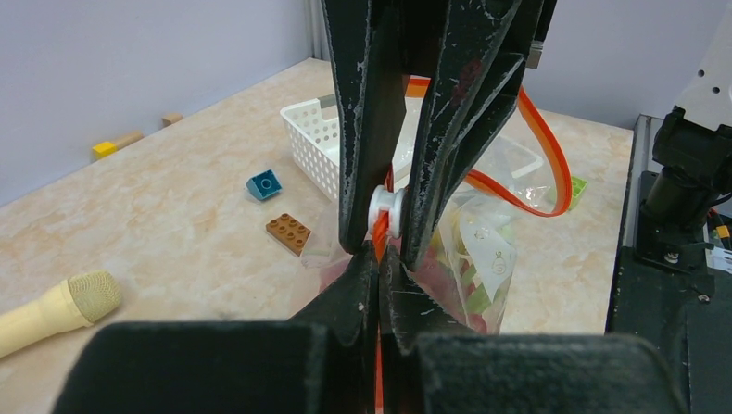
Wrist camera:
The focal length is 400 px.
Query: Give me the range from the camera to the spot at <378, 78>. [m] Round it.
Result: The camera is 0.12 metres from the spot at <378, 78>.
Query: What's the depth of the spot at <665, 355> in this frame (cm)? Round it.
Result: I'd say 35 centimetres.
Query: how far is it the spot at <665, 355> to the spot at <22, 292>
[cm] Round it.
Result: Approximately 63 centimetres.
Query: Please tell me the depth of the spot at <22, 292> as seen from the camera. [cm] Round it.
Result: Around 42 centimetres.
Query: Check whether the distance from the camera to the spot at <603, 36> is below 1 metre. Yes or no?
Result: yes
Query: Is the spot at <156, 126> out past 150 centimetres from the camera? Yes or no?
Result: no
